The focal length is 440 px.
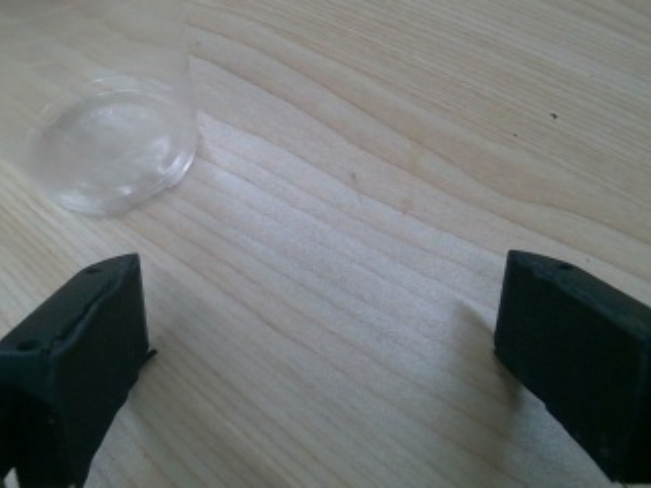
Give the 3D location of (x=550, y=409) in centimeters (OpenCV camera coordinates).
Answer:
(3.7, 2.8, 7.7)

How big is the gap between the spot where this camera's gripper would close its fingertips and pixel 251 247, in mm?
18

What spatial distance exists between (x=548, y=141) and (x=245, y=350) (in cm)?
10.6

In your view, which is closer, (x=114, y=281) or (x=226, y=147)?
(x=114, y=281)

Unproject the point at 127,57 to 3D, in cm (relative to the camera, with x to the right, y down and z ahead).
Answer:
(-6.2, -5.8, 13.2)

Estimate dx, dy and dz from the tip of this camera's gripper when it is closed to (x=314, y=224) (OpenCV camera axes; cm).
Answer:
(-0.1, -1.2, 0.4)

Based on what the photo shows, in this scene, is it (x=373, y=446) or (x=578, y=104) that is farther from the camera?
(x=578, y=104)

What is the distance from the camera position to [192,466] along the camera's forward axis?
0.087 meters

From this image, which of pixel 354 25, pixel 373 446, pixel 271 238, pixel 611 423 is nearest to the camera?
pixel 611 423

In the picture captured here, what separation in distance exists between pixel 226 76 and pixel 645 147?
12.8 centimetres

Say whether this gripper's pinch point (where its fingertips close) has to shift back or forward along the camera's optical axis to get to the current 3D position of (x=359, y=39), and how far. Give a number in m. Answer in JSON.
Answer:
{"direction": "forward", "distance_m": 0.041}

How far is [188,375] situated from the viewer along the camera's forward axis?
3.74 inches

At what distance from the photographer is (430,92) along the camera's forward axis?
0.471 feet

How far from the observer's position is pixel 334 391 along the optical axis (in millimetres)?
96

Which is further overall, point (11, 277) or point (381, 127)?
point (381, 127)

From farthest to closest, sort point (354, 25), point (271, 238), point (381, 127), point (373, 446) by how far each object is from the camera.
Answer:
1. point (354, 25)
2. point (381, 127)
3. point (271, 238)
4. point (373, 446)

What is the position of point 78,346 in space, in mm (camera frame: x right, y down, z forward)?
(-34, 14, 57)

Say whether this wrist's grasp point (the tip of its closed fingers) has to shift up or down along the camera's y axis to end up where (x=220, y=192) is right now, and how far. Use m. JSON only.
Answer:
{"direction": "up", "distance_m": 0.021}

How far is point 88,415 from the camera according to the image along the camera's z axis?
60mm

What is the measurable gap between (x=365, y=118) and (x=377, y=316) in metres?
0.063

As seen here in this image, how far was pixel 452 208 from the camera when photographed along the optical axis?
0.401 ft

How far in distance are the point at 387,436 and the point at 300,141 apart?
0.268 feet

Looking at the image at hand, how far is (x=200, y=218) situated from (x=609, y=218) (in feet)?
0.356

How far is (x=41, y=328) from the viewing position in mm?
56

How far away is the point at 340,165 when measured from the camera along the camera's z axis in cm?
12.7

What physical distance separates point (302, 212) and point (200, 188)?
0.029 metres

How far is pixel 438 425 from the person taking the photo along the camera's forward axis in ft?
0.311
